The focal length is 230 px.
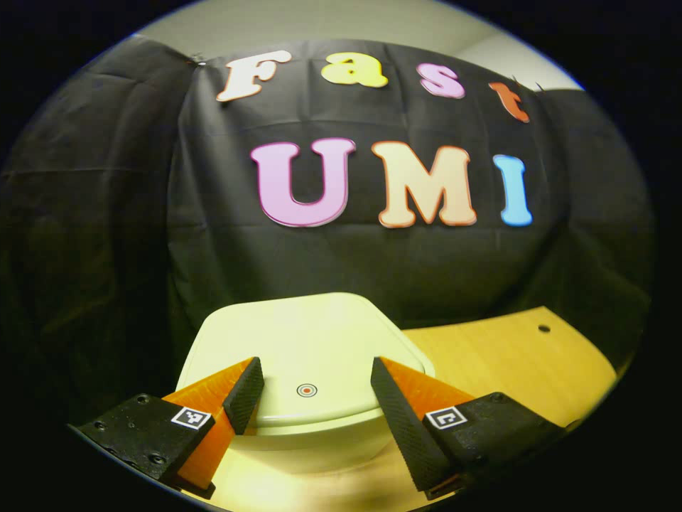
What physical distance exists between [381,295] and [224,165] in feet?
2.397

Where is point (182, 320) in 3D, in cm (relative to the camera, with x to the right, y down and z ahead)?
(-65.4, 30.7, 72.9)

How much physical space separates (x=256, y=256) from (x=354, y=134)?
0.558 metres

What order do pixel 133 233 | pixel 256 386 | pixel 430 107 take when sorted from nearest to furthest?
pixel 256 386
pixel 133 233
pixel 430 107

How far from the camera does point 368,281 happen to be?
711 millimetres

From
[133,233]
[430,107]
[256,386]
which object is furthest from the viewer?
[430,107]

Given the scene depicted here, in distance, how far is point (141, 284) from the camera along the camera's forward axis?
0.517 m

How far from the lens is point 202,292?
759 mm

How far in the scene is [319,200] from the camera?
0.659 meters

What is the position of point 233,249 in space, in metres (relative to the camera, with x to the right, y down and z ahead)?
(-0.370, -0.025, 0.711)

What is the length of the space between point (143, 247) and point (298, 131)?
2.202 feet

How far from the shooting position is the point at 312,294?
0.735m

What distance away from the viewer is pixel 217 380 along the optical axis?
9.4 centimetres

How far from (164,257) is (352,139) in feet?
2.667

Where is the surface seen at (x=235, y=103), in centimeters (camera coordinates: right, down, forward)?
(-36.6, -64.2, 57.2)

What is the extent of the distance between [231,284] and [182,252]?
245 millimetres

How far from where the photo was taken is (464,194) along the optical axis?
0.644 meters

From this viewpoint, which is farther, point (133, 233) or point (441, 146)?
point (441, 146)

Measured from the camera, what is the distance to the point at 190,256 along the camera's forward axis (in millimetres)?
712

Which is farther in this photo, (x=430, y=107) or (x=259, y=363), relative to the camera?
(x=430, y=107)

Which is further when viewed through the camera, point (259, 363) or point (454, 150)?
point (454, 150)

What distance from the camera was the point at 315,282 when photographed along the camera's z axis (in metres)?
0.724

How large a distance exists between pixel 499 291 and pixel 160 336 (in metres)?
1.310
